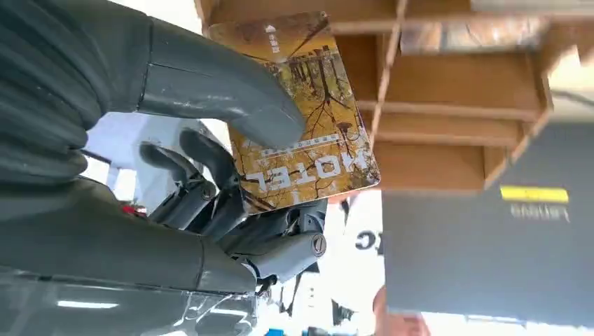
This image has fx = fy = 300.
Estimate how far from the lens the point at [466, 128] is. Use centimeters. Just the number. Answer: 22
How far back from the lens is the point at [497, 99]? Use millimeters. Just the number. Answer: 197
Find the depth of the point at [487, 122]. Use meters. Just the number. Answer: 0.22
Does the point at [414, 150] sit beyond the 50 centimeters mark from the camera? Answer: no
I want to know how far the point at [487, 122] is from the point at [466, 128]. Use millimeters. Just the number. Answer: 17
